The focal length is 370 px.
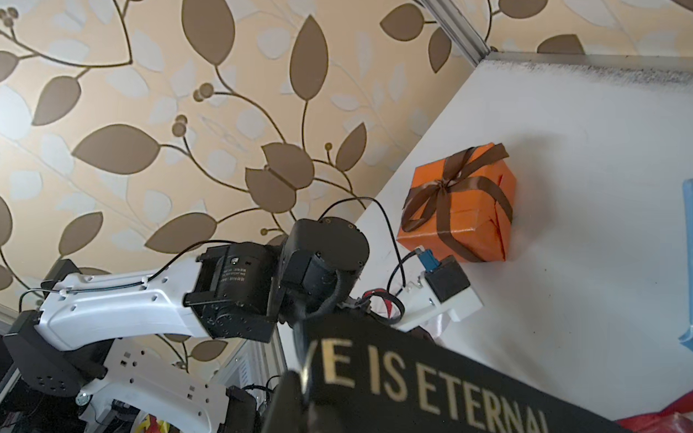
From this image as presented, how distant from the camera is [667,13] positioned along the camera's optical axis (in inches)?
18.13

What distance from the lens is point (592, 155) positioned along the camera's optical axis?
0.517 metres

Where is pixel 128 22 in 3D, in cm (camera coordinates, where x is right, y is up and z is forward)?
(-41.1, 34.2, 62.2)

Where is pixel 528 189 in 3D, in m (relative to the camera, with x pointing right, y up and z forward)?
(0.251, 0.039, 0.561)

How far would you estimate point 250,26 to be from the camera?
2.290 feet

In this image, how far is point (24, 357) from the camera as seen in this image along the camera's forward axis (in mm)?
375

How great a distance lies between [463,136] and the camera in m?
0.713

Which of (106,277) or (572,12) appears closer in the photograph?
(106,277)

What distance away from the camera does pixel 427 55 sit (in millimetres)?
845

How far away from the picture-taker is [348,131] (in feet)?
2.801

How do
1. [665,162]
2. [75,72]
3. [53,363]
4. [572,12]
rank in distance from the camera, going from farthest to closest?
[75,72] → [572,12] → [665,162] → [53,363]

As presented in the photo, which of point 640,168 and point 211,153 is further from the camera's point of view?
point 211,153

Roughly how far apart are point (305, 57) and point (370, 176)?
309 mm

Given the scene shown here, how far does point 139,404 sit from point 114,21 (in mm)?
608

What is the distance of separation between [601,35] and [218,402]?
746mm

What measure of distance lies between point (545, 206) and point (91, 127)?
79.5 cm

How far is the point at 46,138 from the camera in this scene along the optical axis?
651mm

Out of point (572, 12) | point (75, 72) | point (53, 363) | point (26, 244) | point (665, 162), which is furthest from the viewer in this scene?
point (26, 244)

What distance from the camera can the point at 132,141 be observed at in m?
0.707

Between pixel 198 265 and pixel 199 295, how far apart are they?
0.039 metres

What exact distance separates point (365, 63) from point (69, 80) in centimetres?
60.3

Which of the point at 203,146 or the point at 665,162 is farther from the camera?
the point at 203,146

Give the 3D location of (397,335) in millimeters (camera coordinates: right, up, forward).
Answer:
(13, -29, 105)
